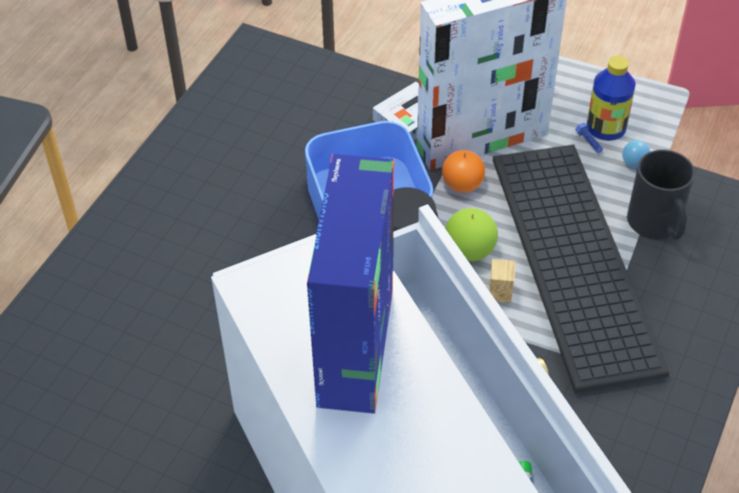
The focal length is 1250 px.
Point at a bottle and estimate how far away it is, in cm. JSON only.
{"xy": [611, 100], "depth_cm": 189.7}
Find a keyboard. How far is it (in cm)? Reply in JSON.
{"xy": [578, 270], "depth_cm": 177.5}
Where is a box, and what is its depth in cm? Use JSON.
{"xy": [486, 74], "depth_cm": 181.3}
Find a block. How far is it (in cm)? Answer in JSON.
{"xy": [502, 280], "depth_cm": 172.4}
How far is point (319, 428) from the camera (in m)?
1.302
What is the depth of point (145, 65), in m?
3.175
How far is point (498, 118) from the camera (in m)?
1.895
